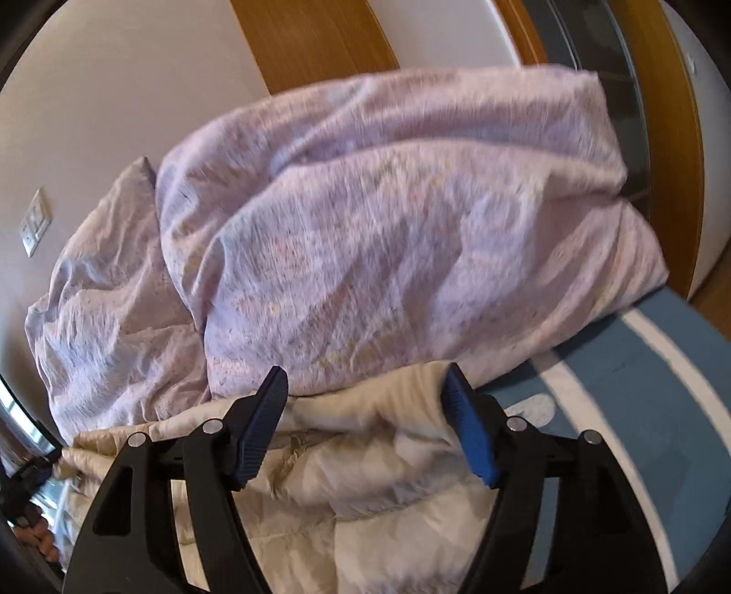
Please verify whether the lens is less than 100 mm from the spot at pixel (135, 202).
No.
How much farther away does the spot at pixel (155, 200) sit than the spot at pixel (315, 251)?
69 mm.
How far into the scene is the spot at pixel (152, 444), counting from the camera?
62 mm.
